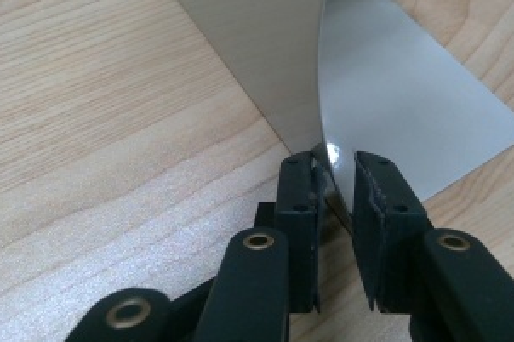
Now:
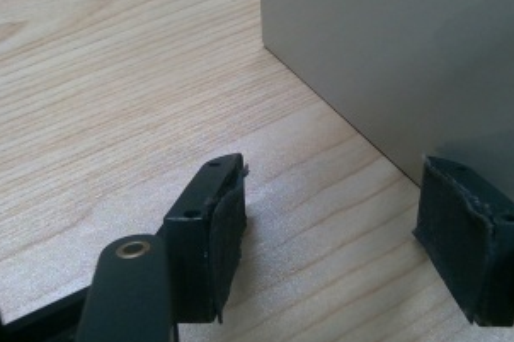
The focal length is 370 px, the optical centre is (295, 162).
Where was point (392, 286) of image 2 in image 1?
hidden
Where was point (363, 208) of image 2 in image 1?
[251, 198]
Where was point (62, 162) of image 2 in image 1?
out of view
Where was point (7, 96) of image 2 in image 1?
out of view
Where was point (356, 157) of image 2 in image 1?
[248, 148]
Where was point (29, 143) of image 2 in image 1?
out of view
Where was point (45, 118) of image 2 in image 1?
out of view
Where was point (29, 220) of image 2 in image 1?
out of view
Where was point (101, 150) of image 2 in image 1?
out of view
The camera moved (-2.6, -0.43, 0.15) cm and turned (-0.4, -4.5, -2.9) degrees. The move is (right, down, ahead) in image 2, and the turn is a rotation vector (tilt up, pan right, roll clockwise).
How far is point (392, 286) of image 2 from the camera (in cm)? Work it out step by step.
Same point in image 1: hidden, so can't triangulate
Depth ≈ 10.2 cm
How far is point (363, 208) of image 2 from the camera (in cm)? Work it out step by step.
Same point in image 1: (251, 198)
Lens distortion: small
Corrected for the turn = (251, 198) rotated by (0.4, 4.5, 2.9) degrees = (279, 194)
Parallax in x = 279 - 363 = -84 px
Pixels from centre = 279 - 295 = -16 px
Depth = (focal length * move right - pixels from centre * move ahead) / parallax = (370 * (-2.6) - (-16) * 0.15) / (-84) = (-962 - (-2.4)) / (-84) = -959.6 / (-84) = 11.4 cm
